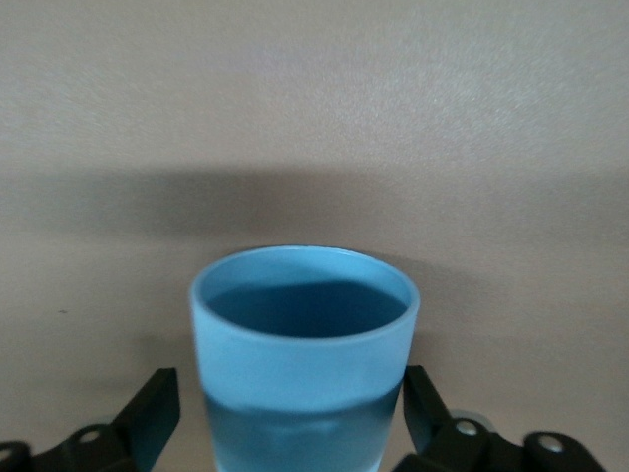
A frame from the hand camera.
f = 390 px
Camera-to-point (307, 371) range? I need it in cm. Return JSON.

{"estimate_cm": 11.1}

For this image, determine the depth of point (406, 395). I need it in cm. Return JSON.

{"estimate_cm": 14.5}

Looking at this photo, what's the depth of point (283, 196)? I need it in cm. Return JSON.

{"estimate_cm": 16.3}

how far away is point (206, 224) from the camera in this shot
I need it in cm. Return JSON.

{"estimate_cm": 16.7}

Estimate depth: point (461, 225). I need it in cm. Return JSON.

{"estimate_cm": 16.2}

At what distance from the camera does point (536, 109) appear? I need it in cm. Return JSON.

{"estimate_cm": 15.0}

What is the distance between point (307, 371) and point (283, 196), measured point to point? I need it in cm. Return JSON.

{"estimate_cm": 7.7}

